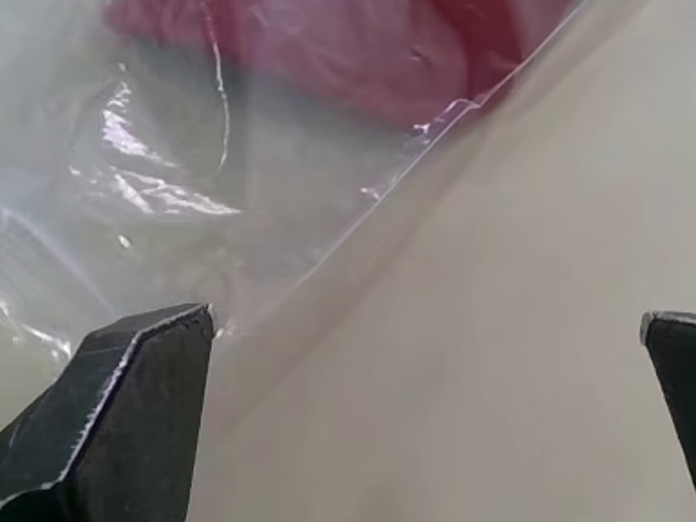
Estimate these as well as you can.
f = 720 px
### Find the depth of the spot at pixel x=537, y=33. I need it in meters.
0.227 meters

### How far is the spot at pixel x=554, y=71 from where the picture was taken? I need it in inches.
8.9 inches

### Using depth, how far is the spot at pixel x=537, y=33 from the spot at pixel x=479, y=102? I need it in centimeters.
3.3 centimeters

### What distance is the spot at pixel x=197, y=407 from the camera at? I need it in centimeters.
9.6 centimeters

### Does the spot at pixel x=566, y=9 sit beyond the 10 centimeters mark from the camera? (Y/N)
Y

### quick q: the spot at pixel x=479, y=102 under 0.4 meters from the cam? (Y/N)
Y

